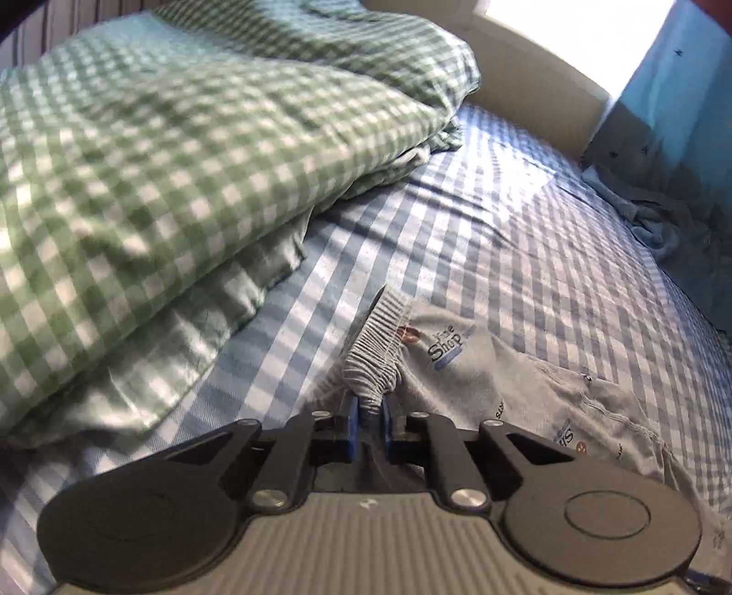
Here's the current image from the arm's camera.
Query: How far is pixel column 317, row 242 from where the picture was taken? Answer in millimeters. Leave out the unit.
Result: 304
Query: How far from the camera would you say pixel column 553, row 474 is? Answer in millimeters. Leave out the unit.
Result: 63
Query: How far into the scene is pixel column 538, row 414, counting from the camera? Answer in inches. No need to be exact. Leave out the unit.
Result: 9
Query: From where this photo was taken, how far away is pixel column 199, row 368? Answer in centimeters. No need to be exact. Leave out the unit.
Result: 20
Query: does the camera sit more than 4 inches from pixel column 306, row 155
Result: Yes.
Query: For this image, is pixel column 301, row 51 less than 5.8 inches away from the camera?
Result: No.
